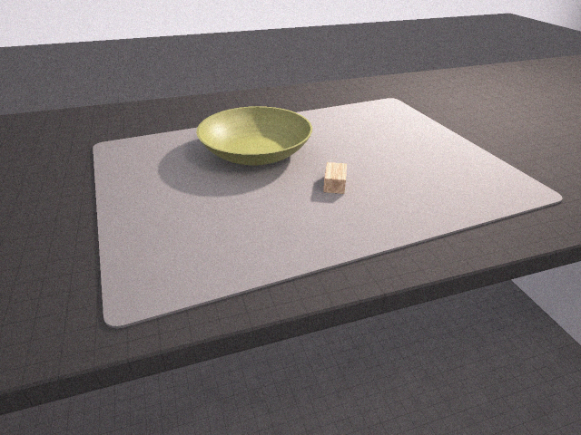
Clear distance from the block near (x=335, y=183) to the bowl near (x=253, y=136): 4.0 cm
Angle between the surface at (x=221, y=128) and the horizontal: 46°
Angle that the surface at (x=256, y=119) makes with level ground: 49°
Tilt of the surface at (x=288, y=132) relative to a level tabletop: 39°
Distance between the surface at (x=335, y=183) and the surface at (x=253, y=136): 18.6 cm
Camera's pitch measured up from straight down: 54°
